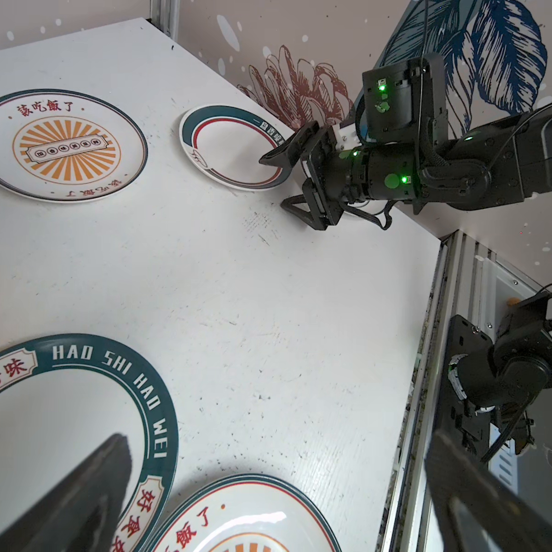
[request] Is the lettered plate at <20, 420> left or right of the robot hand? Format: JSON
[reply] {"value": "left"}
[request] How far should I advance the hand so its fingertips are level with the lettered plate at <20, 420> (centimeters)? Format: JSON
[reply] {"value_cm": 10.9}
